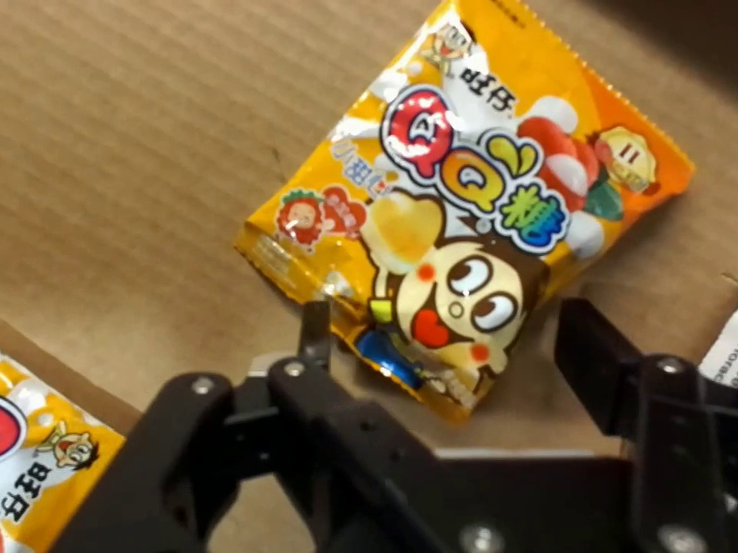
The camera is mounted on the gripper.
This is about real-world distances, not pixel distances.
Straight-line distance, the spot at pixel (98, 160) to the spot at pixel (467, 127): 0.114 m.
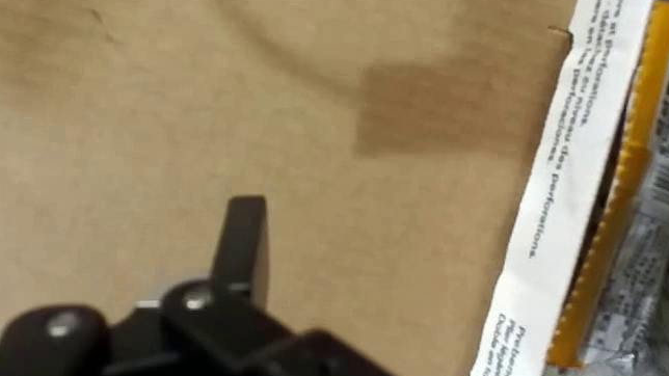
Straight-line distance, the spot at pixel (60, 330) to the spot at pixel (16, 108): 0.144 m.
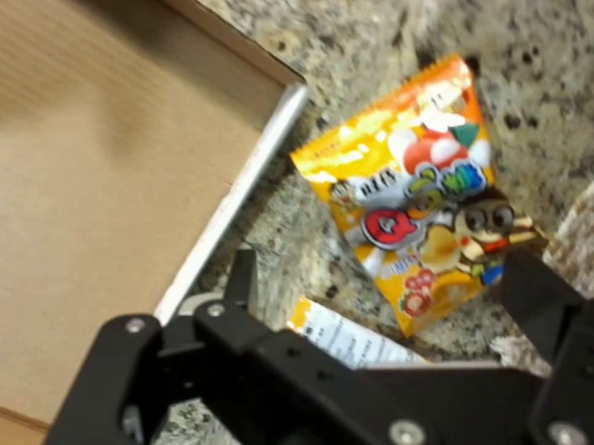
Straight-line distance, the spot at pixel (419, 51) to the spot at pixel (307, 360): 0.176 m.
